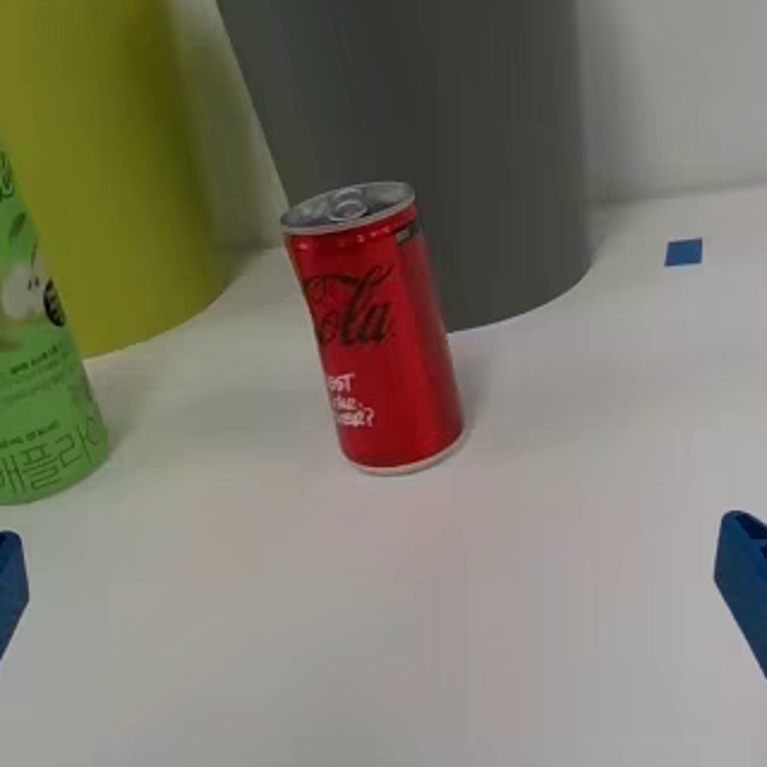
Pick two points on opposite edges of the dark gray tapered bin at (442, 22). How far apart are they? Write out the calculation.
Actual size ≈ 16.3 cm
Edge pixels: (265, 129), (575, 56)
Size in pixels = √((575 - 265)² + (129 - 56)²) = 318 px
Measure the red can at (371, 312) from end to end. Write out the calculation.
Actual size ≈ 11.4 cm
Edge pixels: (342, 188), (409, 470)
Size in pixels = √((409 - 342)² + (470 - 188)²) = 290 px
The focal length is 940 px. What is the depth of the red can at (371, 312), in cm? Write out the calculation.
Depth = focal length × actual size / size in pixels = 940 × 11.4 / 290 = 37.0 cm
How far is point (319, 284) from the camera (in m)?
0.34
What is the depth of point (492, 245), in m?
0.47
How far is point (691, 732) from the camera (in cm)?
23.0
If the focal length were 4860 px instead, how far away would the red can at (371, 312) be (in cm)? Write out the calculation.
Depth = focal length × actual size / size in pixels = 4860 × 11.4 / 290 = 191.0 cm
